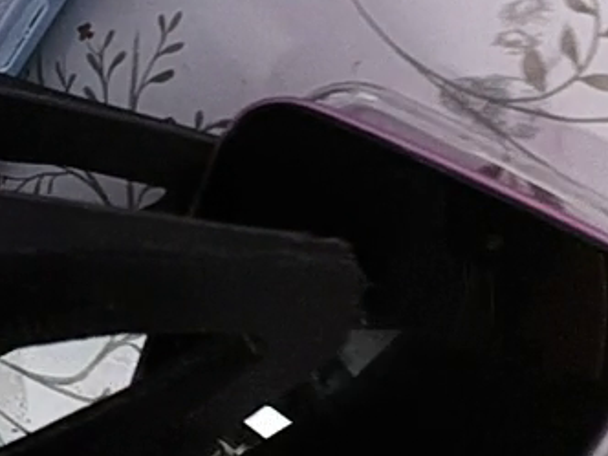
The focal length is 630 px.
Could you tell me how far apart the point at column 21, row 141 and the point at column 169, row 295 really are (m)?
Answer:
0.04 m
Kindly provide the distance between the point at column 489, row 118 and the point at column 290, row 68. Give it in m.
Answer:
0.04 m
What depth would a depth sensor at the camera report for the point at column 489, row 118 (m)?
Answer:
0.10 m
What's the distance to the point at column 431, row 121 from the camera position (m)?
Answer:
0.10 m
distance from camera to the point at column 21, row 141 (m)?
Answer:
0.09 m
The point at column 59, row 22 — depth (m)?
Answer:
0.12 m
